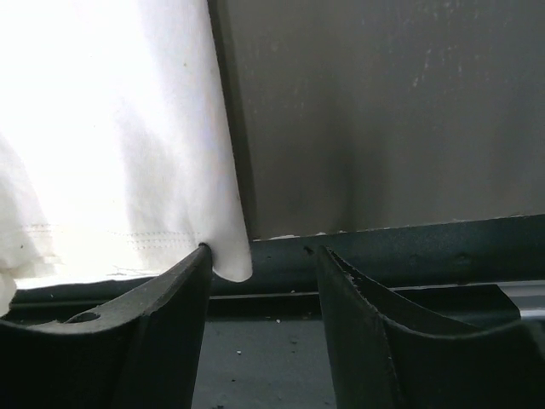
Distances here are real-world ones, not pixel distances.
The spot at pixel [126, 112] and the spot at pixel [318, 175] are 0.081 metres apart.
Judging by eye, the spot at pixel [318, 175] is 0.129 metres from the camera.
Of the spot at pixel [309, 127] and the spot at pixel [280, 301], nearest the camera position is the spot at pixel [309, 127].
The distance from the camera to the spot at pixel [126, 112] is 0.133 metres.
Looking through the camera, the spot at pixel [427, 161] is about 0.118 metres away.
